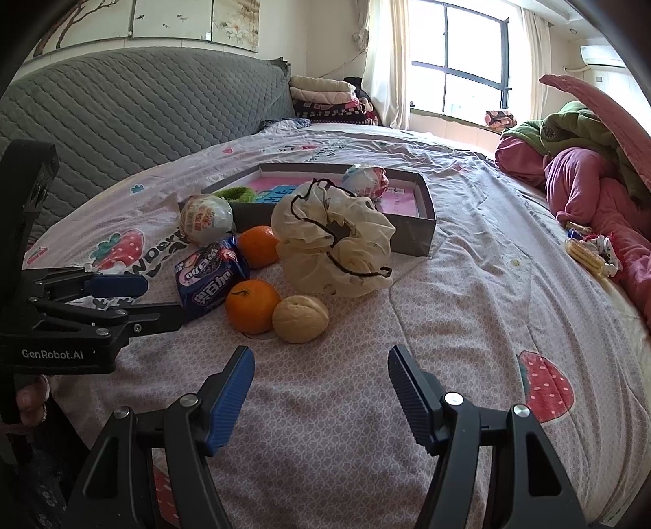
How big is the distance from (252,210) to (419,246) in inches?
6.75

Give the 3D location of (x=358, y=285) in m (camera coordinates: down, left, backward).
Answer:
(0.000, -0.021, -0.150)

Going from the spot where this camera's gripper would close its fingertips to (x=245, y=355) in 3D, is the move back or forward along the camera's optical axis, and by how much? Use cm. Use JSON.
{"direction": "back", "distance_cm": 2.2}

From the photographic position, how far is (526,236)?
277 millimetres

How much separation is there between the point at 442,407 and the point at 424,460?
0.155 feet

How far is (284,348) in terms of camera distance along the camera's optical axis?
14.6 cm

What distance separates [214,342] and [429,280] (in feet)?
0.55

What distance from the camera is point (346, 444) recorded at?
0.10 metres

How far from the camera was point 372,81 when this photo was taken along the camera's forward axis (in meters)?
1.94

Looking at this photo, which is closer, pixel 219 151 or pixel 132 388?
pixel 132 388

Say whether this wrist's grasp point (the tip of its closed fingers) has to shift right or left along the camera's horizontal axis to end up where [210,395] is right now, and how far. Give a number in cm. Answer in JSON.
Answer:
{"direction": "left", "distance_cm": 4.1}

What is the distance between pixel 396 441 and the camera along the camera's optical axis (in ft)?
0.33

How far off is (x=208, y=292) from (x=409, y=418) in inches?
6.00

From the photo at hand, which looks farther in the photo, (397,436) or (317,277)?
(317,277)

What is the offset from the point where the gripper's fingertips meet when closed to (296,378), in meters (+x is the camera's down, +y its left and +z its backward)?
(0.015, 0.016, 0.000)

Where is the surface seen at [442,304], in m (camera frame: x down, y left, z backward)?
(0.014, -0.087, -0.167)

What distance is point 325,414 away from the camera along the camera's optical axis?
0.372 feet

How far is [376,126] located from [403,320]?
174.9cm

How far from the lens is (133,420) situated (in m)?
0.06

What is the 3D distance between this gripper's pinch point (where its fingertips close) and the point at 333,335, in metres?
0.02

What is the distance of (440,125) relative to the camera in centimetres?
216.9

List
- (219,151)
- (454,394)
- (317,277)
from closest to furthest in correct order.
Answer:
(454,394), (317,277), (219,151)

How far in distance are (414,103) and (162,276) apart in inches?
135.95

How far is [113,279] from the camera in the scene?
15.0 cm

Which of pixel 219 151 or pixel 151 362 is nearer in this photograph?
pixel 151 362

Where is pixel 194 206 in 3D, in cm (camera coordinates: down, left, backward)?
(-7.7, 12.7, -21.4)

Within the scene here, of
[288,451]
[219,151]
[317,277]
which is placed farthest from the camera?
[219,151]
